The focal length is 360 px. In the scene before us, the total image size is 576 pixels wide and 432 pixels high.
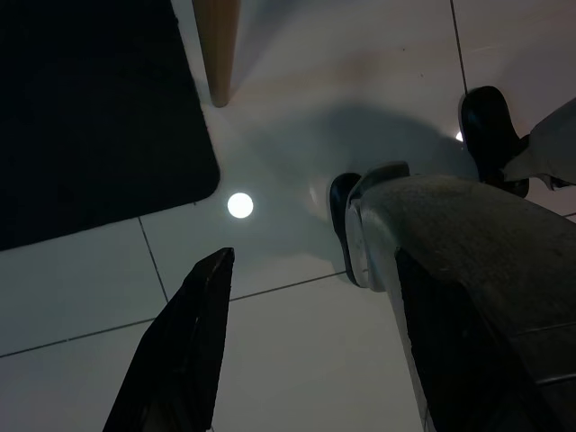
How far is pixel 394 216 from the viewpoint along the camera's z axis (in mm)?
162

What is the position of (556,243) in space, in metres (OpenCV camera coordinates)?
(0.089, 0.009, 0.118)

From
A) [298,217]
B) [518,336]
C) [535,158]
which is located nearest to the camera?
[518,336]

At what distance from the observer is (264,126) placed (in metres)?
0.561

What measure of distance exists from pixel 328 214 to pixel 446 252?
47.2 cm

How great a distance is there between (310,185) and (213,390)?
508 millimetres

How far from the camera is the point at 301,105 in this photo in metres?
0.558

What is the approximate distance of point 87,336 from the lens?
612 millimetres

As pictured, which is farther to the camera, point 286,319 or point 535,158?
point 286,319

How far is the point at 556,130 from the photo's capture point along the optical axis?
1.224 feet

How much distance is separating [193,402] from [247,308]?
1.828 ft

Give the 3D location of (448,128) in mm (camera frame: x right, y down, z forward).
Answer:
(259, -143, 580)

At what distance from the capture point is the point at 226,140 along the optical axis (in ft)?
1.844

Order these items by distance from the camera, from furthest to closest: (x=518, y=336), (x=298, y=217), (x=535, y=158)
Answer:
(x=298, y=217)
(x=535, y=158)
(x=518, y=336)

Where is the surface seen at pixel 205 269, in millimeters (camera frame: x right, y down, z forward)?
(-21, 14, 92)

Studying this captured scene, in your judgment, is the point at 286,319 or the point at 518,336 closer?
the point at 518,336

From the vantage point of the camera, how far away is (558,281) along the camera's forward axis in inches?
4.11

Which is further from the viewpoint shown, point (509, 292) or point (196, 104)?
point (196, 104)

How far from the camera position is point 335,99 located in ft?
1.838

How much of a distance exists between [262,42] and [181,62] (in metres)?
0.124

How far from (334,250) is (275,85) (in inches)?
11.05

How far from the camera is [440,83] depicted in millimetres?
568

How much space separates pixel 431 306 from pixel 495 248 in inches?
1.94
